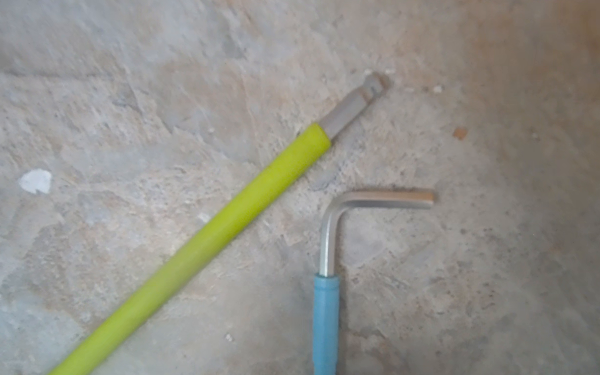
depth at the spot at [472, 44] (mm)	85
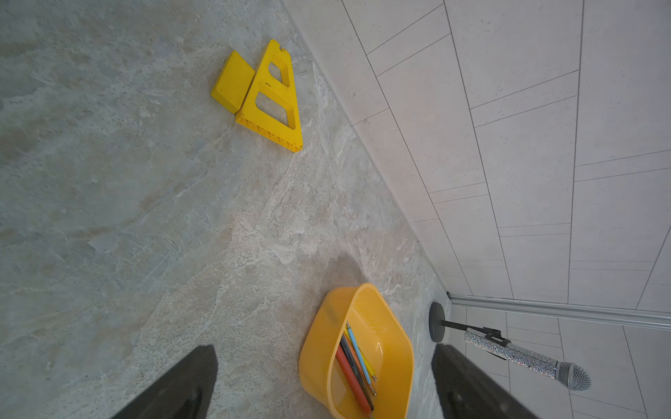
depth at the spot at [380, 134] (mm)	493
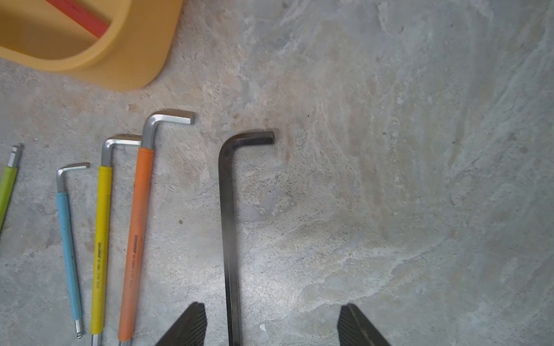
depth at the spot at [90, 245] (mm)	196
